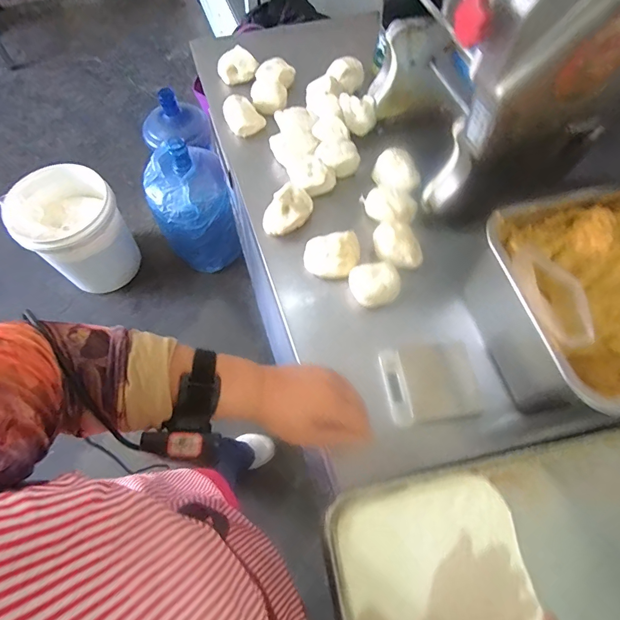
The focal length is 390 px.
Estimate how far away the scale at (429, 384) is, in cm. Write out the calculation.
Edges: (385, 392), (475, 375)
True size ~ 12.8 cm
Size in pixels = sqrt((475 - 385)**2 + (392 - 375)**2) = 92 px
Depth = focal length * true size / size in pixels = 390 * 12.8 / 92 = 54.3 cm
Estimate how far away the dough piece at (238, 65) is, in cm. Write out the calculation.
Edges: (221, 79), (253, 56)
True size ~ 7.8 cm
Size in pixels = sqrt((253 - 221)**2 + (79 - 56)**2) = 39 px
Depth = focal length * true size / size in pixels = 390 * 7.8 / 39 = 78.0 cm
